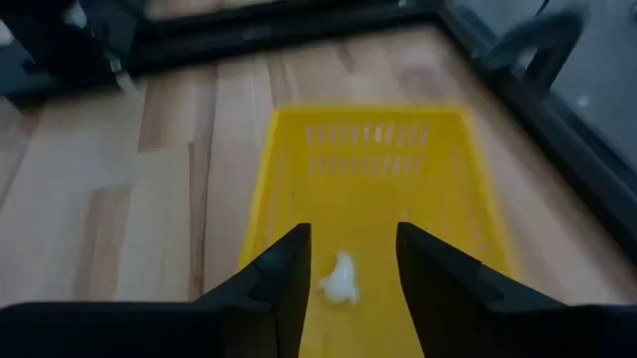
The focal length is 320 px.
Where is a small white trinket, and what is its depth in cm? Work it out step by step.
Position in the image: (341, 280)
Edges: (338, 254), (338, 303)
Size in pixels = 303 − 254 = 49 px
True size ≈ 2.9 cm
Depth = focal length × true size / size in pixels = 320 × 2.9 / 49 = 18.9 cm
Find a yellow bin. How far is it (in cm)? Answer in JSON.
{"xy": [373, 170], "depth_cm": 21.7}
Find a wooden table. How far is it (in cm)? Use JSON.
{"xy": [130, 215], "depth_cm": 22.6}
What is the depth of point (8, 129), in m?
0.29
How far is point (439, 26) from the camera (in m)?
0.33
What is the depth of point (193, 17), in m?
0.34
